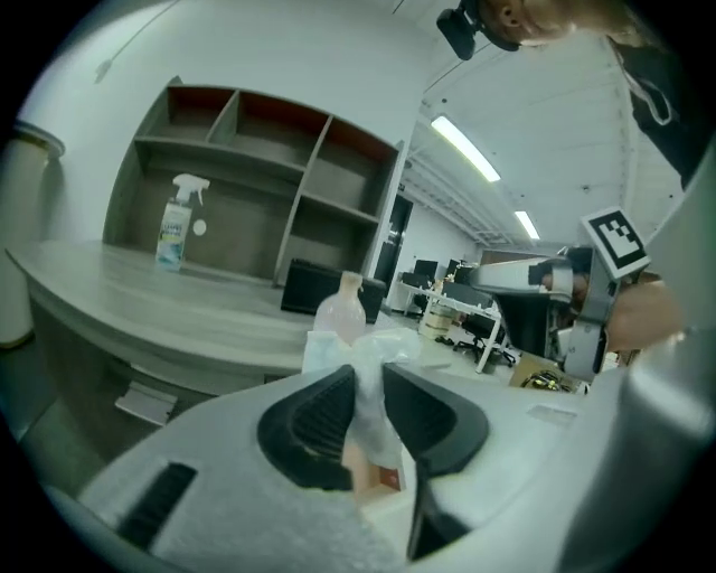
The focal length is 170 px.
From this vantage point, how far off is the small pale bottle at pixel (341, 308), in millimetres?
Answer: 240 mm
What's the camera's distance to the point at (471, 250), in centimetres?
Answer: 442.8 cm
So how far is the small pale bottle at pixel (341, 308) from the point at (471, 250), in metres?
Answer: 5.454 m
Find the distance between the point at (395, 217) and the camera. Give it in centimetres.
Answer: 360.8 cm
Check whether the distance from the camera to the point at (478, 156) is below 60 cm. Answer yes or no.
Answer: no
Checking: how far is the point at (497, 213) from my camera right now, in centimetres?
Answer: 288.6 cm
